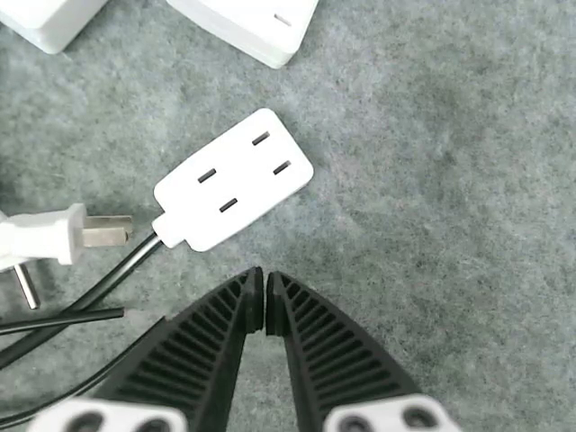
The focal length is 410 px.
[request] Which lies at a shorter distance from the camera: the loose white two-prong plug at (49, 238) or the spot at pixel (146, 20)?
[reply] That would be the loose white two-prong plug at (49, 238).
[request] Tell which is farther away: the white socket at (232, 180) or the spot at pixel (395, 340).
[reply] I'd go with the spot at pixel (395, 340).
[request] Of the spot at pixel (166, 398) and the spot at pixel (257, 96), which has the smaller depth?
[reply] Should be the spot at pixel (166, 398).
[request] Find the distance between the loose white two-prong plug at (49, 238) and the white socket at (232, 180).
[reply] Straight line: 0.060 meters.
